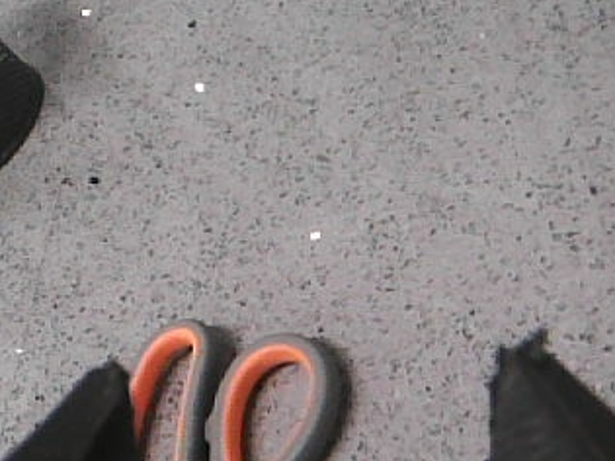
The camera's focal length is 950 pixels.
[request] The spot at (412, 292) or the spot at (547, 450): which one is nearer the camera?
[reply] spot at (547, 450)
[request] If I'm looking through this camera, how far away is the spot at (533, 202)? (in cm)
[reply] 29.9
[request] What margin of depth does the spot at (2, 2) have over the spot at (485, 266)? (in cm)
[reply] 21.4
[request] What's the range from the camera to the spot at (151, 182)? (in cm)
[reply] 38.3
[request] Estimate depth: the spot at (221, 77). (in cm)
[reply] 39.9
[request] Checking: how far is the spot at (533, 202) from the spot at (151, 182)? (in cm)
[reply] 15.8
